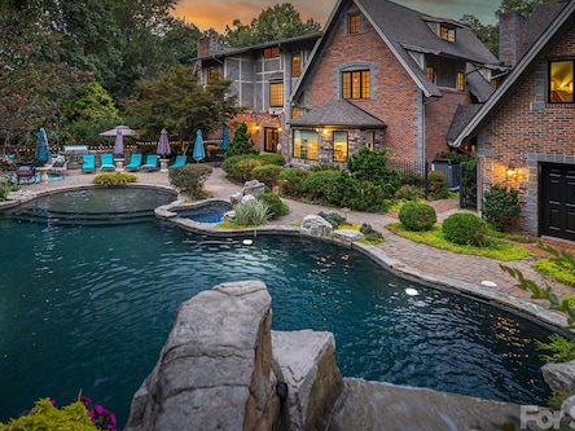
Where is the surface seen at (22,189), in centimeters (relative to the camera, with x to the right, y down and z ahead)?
(-1285, -126, 2101)

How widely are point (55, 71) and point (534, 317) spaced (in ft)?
34.0

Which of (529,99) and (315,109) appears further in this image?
(315,109)

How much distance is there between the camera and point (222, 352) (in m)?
4.03

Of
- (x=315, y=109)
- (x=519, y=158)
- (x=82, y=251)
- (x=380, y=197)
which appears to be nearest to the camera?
(x=82, y=251)

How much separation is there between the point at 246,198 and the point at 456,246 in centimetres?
722

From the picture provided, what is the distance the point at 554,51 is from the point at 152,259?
42.3 ft

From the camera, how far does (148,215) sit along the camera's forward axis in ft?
58.2

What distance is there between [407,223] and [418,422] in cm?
1019

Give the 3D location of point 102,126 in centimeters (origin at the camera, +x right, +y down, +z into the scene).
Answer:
(-1445, -700, 3441)

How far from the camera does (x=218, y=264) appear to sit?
1204 centimetres

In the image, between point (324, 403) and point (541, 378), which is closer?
point (324, 403)

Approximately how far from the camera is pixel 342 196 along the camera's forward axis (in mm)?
18760

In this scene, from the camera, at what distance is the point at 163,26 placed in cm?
6068

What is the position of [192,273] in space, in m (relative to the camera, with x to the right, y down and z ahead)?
(-2.39, 1.45, 11.30)

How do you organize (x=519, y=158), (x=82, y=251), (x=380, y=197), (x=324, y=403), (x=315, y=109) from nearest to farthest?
(x=324, y=403) < (x=82, y=251) < (x=519, y=158) < (x=380, y=197) < (x=315, y=109)

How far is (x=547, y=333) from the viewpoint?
869 cm

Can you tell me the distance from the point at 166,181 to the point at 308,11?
5143cm

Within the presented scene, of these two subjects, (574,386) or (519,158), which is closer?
(574,386)

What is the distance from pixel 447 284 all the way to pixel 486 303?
0.90 m

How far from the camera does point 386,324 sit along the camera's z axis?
29.4 ft

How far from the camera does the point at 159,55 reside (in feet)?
175

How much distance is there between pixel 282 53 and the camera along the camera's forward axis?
1363 inches
